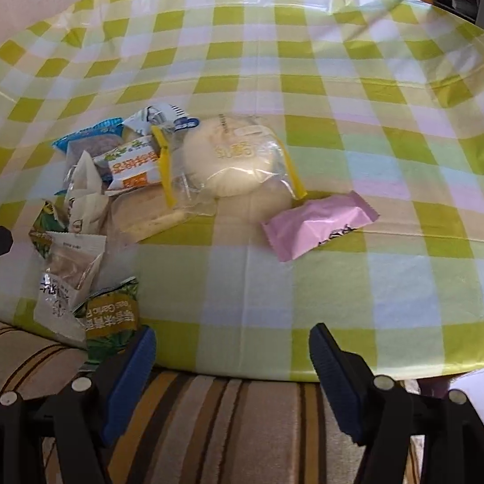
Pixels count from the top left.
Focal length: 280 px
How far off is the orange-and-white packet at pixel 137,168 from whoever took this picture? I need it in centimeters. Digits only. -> 19.4
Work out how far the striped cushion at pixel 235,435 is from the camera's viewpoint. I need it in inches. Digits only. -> 4.5
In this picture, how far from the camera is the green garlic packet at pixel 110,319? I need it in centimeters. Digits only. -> 15.5
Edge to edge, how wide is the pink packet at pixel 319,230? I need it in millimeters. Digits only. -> 31
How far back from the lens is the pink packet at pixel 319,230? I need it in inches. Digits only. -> 6.9
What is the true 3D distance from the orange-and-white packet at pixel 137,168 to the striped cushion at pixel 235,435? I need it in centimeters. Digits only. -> 19.0
